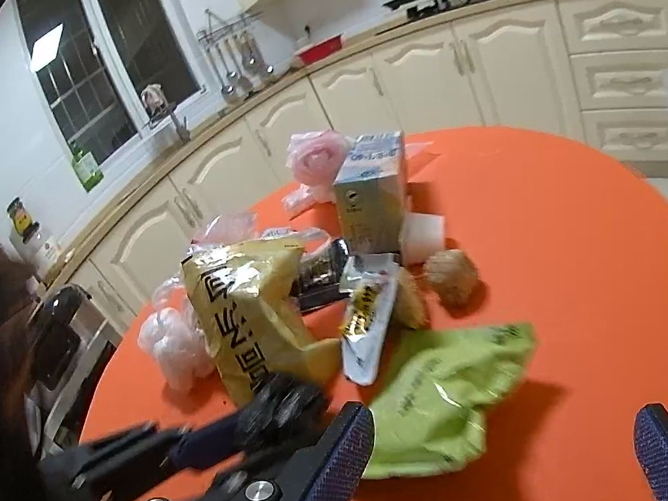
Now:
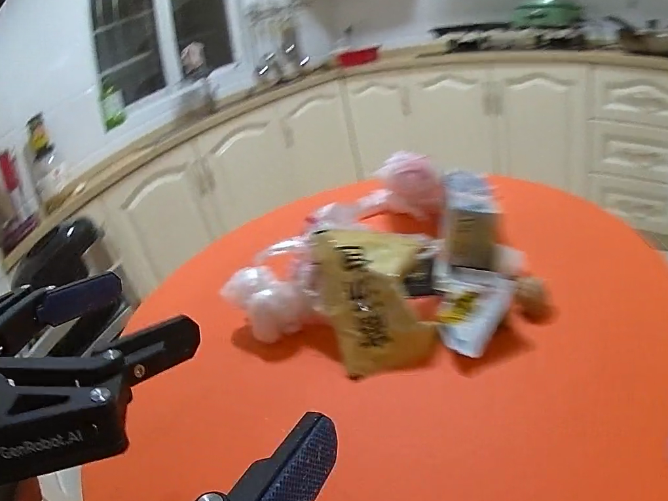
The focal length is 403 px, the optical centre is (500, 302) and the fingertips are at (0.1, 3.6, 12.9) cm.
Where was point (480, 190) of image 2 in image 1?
[378, 153]
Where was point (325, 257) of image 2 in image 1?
[194, 289]
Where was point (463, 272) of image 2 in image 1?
[366, 261]
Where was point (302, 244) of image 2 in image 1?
[179, 278]
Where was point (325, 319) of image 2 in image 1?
[213, 361]
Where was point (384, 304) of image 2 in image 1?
[255, 332]
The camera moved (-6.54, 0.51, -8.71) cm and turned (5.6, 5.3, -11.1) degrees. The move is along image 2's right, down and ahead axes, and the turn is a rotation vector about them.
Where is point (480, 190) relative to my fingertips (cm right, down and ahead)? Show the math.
Same point in image 1: (378, 153)
Lens distortion: large, but it has little effect on this depth
With the camera's turn undone = (378, 153) rotated by (-5.6, -5.3, 11.1) degrees = (369, 169)
Parallax in x = 369 - 480 = -111 px
Pixels from centre = 369 - 500 = -131 px
Depth = (focal length × move right - pixels from centre × move ahead) / parallax = (403 × (-6.54) - (-131) × (-8.71)) / (-111) = (-2635.62 - 1141.01) / (-111) = -3776.63 / (-111) = 34.0 cm
Right of the camera ≈ -1.7 cm
Down from the camera ≈ -9.8 cm
From the fingertips = (right, down, depth) - fingertips = (-1.7, -9.8, 34.0) - (0.1, 3.6, 12.9) = (-1.8, -13.4, 21.1) cm
If I closed now, would that point be between the fingertips? no
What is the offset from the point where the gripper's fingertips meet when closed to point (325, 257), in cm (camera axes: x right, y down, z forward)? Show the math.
Same point in image 1: (194, 289)
Lens distortion: too large to triangulate
Depth by eye ≈ 24.9 cm
Right of the camera ≈ -11.6 cm
Down from the camera ≈ -3.0 cm
From the fingertips = (right, down, depth) - fingertips = (-11.6, -3.0, 24.9) - (0.1, 3.6, 12.9) = (-11.7, -6.6, 12.0) cm
If I closed now, would that point be between the fingertips? no
